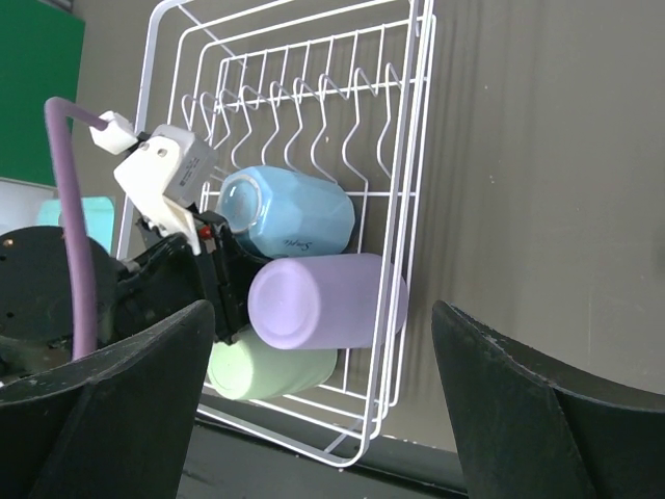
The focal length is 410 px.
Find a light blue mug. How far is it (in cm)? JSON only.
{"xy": [281, 212], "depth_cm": 30.7}
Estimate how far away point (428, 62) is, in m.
0.391
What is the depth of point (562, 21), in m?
0.338
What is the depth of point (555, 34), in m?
0.340
